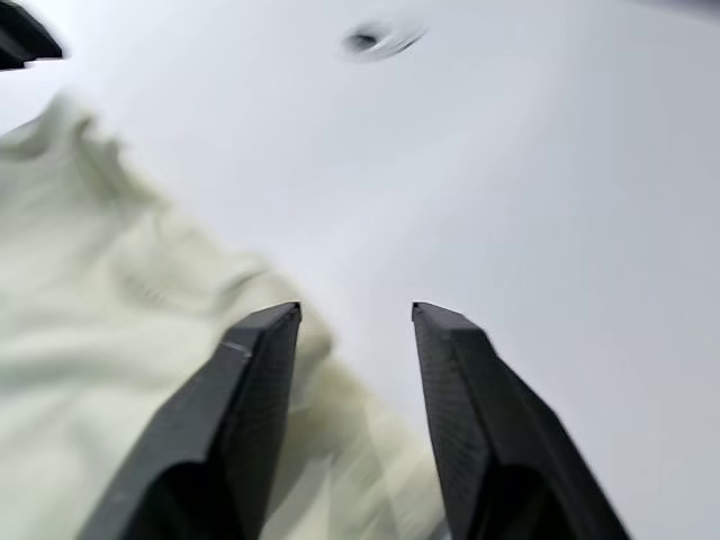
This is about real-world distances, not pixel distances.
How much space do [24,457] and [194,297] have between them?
0.080 metres

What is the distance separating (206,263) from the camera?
163mm

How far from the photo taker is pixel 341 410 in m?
0.115

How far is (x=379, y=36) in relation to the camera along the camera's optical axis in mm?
273

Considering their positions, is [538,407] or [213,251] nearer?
[538,407]

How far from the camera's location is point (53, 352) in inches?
5.56

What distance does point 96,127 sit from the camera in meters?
0.252

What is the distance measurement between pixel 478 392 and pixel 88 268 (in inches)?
7.72

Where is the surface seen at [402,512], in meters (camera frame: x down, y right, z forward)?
(0.063, 0.012, 0.097)

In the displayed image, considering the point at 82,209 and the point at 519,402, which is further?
the point at 82,209

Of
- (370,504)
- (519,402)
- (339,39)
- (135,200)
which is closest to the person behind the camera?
(519,402)

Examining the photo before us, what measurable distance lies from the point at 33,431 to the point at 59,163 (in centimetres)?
19.0

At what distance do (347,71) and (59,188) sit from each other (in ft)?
0.688

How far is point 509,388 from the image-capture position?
62 millimetres

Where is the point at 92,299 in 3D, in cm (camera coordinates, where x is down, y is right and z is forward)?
(0.5, -12.4, 15.9)

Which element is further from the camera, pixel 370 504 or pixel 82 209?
pixel 82 209

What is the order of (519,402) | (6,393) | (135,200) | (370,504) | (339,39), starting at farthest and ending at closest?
(339,39)
(135,200)
(6,393)
(370,504)
(519,402)

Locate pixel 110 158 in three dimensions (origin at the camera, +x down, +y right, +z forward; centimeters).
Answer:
(-8.6, -16.5, 22.7)

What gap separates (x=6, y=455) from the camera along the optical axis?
121 millimetres

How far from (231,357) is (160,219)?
0.510ft

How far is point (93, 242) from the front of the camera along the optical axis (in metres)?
0.185

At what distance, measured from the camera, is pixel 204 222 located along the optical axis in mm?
183
